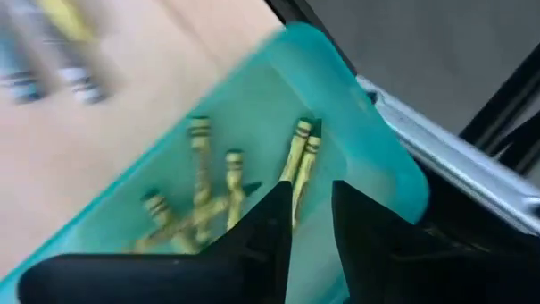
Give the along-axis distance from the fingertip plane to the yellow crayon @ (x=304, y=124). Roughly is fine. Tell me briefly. About 10 cm.
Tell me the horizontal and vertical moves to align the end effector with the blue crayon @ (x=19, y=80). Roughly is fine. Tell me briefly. 15 cm left and 4 cm up, then it's aligned.
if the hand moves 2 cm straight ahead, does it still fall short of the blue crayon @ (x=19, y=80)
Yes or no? Yes.
